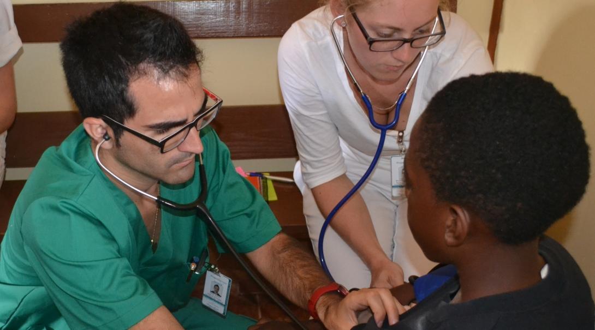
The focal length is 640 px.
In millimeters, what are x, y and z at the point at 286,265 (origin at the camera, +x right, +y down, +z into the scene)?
(-27, 242, 1538)

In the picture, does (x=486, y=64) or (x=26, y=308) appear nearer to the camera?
(x=26, y=308)

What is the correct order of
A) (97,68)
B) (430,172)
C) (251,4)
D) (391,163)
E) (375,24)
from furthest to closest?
(251,4) > (391,163) > (375,24) > (97,68) > (430,172)

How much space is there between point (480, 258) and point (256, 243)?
68 centimetres

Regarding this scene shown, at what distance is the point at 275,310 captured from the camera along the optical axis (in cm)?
244

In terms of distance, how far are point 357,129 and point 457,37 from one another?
1.21 feet

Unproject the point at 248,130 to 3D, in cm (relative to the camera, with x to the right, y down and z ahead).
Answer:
(-19, -13, 245)

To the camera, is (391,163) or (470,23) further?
(470,23)

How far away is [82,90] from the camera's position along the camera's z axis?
1.28m

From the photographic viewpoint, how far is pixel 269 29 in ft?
7.58

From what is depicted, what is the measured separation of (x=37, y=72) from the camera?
2.41 metres

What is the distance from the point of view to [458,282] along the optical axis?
111 cm

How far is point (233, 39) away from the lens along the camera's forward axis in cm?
242

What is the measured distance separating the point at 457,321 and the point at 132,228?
0.73 meters

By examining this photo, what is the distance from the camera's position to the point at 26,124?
2.39 metres

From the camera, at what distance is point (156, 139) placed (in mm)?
1294

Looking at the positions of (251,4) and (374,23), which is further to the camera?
(251,4)

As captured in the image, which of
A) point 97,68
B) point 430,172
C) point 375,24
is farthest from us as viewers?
point 375,24

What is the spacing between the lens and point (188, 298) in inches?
66.2

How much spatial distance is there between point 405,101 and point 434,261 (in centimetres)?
75

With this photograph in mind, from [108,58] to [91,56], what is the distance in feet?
0.13

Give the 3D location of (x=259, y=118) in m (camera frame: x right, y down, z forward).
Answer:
(-0.15, -0.18, 2.44)

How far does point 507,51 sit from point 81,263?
1.83 meters
